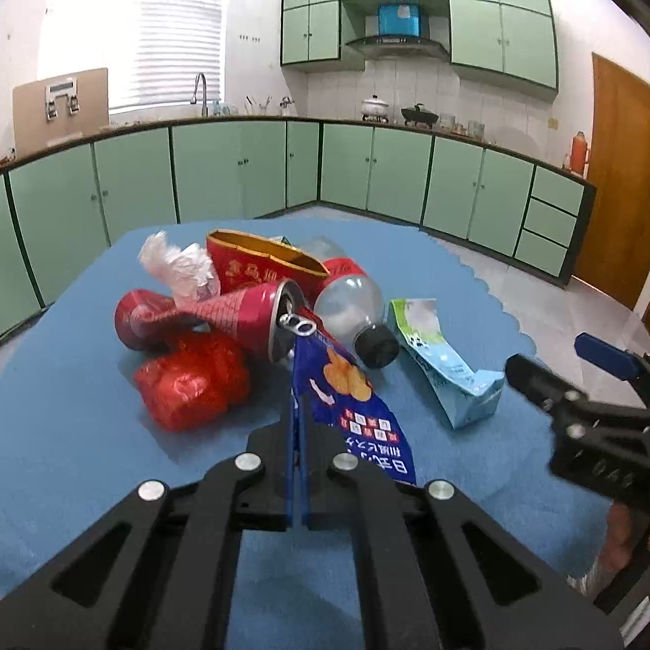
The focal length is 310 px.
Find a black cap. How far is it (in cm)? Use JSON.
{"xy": [375, 344], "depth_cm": 19.8}
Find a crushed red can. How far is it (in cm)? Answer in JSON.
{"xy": [247, 314], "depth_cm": 16.8}
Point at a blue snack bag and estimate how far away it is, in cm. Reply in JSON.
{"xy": [344, 402], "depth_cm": 14.5}
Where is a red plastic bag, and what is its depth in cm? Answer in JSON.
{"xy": [186, 387], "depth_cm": 17.0}
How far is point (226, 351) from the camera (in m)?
0.186
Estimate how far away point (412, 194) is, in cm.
199.8
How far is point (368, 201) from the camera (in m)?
2.265
